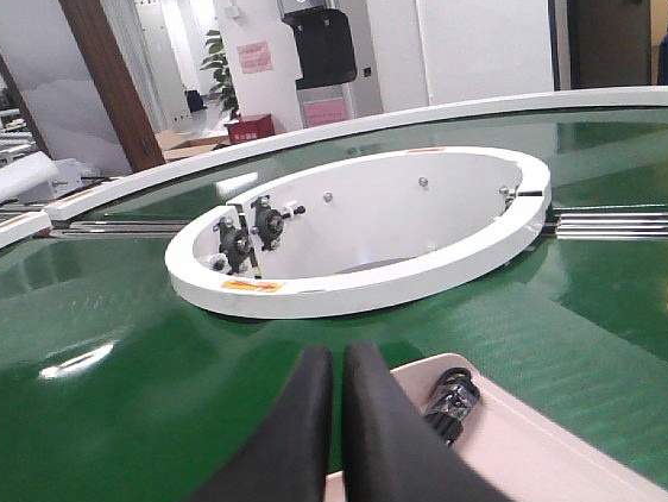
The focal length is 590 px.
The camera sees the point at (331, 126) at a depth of 172.1 centimeters.
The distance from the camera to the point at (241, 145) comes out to 169.8 centimeters.
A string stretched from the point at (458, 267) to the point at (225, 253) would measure 45.6 centimeters.
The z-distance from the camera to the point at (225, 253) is 97.9 centimeters.
